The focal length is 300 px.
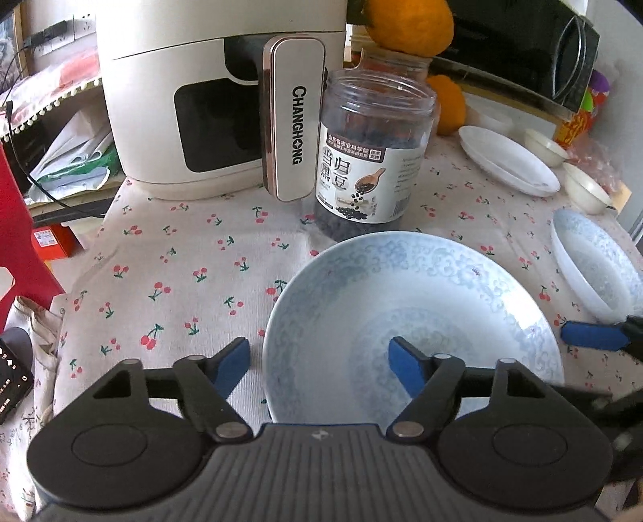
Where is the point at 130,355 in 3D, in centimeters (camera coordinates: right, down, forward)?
(-11.6, 5.1, 15.3)

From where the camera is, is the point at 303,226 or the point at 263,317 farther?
the point at 303,226

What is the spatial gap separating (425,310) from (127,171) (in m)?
0.28

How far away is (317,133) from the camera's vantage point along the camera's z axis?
0.18 meters

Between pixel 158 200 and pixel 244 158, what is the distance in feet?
0.32

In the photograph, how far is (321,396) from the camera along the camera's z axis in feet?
0.46

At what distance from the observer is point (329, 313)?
0.17 meters

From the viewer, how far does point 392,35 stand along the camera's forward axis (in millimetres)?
223

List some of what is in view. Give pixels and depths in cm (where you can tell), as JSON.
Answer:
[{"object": "blue-patterned plate", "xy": [410, 321], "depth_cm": 18.0}, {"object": "red stool", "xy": [15, 225]}, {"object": "white air fryer", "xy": [208, 100], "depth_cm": 17.8}]

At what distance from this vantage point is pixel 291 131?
17.2cm

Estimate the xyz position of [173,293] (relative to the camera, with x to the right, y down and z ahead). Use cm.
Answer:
(-9.9, 1.4, 18.6)

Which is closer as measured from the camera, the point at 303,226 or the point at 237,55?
the point at 237,55

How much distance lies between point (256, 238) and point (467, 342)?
0.17m

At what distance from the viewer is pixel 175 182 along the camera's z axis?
224mm

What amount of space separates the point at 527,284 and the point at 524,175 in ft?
0.88

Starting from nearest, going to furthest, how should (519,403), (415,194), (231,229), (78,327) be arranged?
1. (519,403)
2. (78,327)
3. (231,229)
4. (415,194)

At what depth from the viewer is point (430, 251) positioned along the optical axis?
19.3 centimetres

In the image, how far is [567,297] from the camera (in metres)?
0.21
